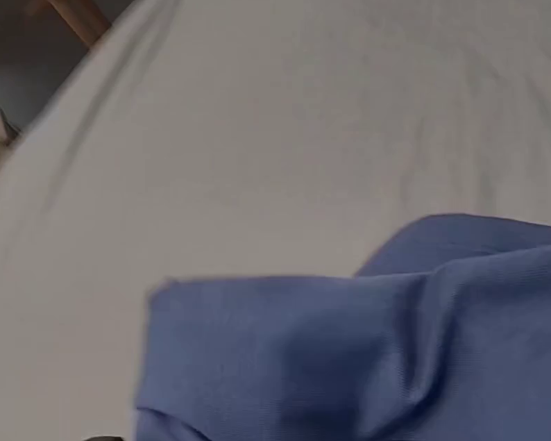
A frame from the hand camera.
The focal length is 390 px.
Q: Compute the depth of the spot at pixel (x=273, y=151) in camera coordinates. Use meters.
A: 0.233
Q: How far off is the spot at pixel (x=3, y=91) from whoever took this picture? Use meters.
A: 1.424
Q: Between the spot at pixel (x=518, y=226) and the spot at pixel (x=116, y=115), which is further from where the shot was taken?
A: spot at pixel (x=116, y=115)
